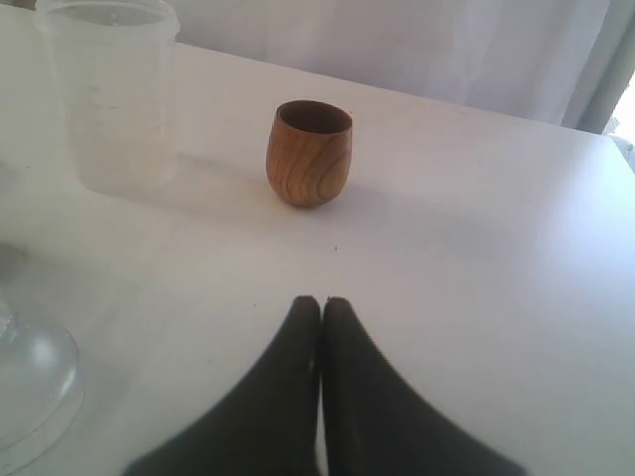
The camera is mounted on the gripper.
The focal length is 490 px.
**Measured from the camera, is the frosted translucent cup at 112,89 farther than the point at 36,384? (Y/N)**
Y

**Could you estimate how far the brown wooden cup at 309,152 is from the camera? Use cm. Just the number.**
39.6

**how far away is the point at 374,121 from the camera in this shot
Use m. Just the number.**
0.630

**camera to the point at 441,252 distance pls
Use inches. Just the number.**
16.5

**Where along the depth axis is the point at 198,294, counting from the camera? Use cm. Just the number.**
34.1

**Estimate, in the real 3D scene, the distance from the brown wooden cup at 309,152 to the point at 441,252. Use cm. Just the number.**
14.2

